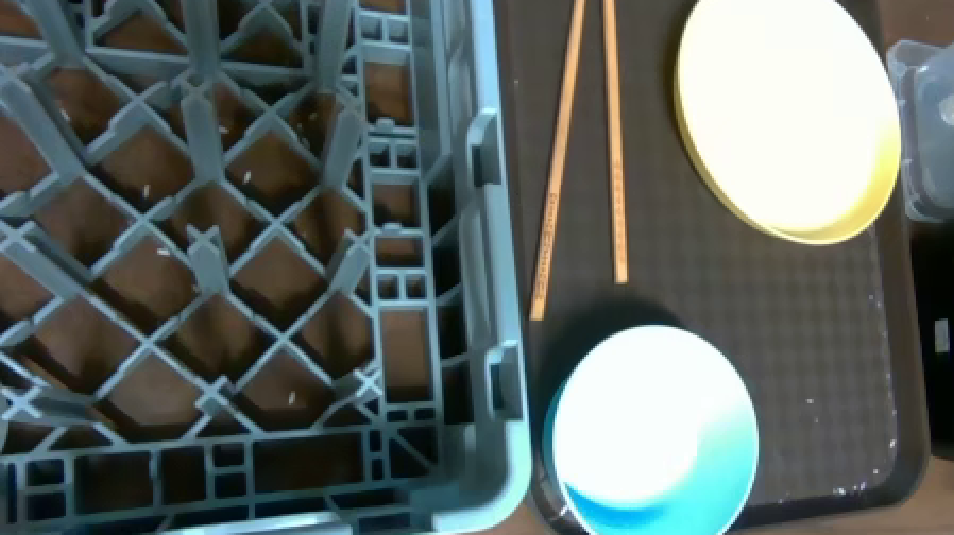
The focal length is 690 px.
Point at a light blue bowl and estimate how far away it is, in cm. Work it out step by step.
Position in the image: (653, 429)
Edges: (578, 520), (732, 367)
Apparent span = sqrt((732 - 578)^2 + (520 - 367)^2) = 217 px
Real span: about 11.6 cm
Depth = focal length * real span / apparent span = 690 * 11.6 / 217 = 36.9 cm
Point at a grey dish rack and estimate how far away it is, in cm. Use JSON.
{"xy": [115, 502], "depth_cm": 28.7}
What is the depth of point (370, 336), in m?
0.339
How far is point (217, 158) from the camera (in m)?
0.287
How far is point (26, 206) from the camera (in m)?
0.283
